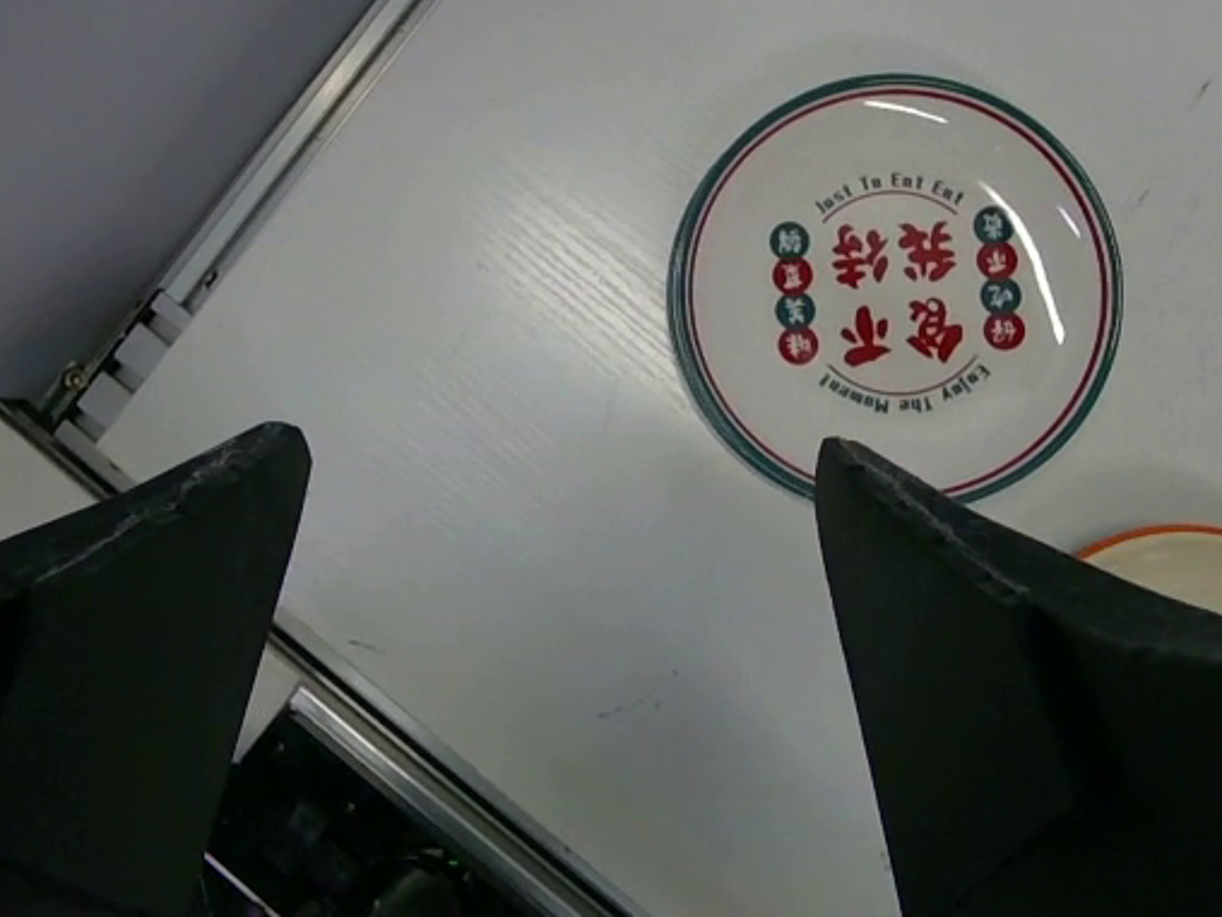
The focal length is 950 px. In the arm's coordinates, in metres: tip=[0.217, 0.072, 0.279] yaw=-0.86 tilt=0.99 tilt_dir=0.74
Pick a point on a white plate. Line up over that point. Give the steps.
White plate: at (893, 280)
Spot straight below the gripper: (605, 449)
Offset right in the image ≈ 0.122 m
Offset up in the image ≈ 0.071 m
Image right, in the arm's axes = (cos(yaw), sin(yaw)) = (cos(-0.86), sin(-0.86)) = (0.652, -0.758)
Image up, in the arm's axes = (-sin(yaw), cos(yaw)) = (0.758, 0.652)
Move = offset right * image right + offset up * image up = 0.122 * (0.652, -0.758) + 0.071 * (0.758, 0.652) = (0.133, -0.046) m
New position = tip + move = (0.217, 0.072) + (0.133, -0.046) = (0.350, 0.026) m
Distance to move = sqrt(0.133^2 + (-0.046)^2) = 0.141 m
Lined up before the move (within 0.02 m)? 0.141 >= 0.02, so no
